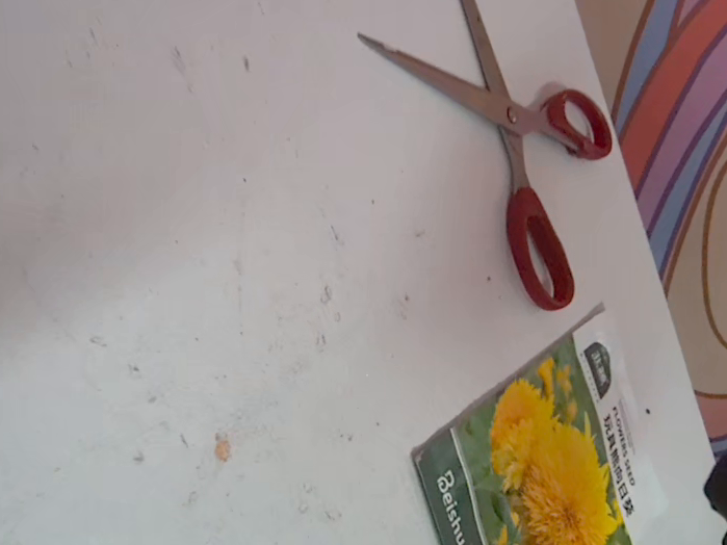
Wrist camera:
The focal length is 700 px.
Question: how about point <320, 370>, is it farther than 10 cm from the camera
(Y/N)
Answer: Y

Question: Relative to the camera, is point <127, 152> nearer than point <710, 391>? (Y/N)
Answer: Y

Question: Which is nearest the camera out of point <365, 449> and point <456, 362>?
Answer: Between point <456, 362> and point <365, 449>, the nearer to the camera turns out to be point <365, 449>.

